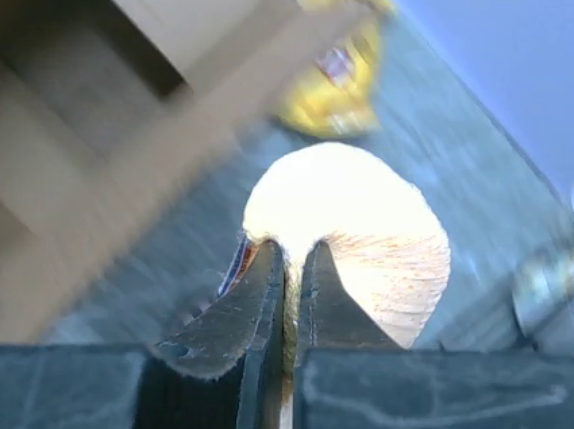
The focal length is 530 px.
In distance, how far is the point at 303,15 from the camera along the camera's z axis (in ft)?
1.02

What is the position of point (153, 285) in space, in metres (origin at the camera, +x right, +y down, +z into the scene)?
(-0.122, 0.064, 0.496)

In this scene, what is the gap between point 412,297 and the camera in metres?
0.16

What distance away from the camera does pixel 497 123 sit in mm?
715

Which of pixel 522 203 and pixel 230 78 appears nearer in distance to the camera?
pixel 230 78

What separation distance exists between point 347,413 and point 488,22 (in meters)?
0.72

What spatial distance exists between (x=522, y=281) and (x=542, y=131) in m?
0.21

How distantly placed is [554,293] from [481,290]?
0.08 meters

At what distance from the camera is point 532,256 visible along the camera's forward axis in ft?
2.18

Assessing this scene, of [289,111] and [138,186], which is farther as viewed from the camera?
[289,111]

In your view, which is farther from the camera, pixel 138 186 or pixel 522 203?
pixel 522 203

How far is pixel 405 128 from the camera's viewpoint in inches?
25.73

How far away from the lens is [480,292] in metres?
0.62

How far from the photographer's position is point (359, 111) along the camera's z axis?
0.61 m

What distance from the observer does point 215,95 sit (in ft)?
0.90

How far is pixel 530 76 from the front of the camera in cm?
65.9

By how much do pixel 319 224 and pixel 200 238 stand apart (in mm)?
398

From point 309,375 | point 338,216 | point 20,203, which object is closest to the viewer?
point 309,375

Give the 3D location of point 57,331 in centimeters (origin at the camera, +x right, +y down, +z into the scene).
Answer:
(-19.2, 9.7, 45.9)

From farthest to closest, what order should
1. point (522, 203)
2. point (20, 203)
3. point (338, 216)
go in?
point (522, 203) > point (20, 203) > point (338, 216)

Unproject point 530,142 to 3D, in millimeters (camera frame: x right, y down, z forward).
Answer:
(339, -101, 717)

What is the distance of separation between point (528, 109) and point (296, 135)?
0.33 metres

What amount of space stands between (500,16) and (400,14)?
0.446 feet
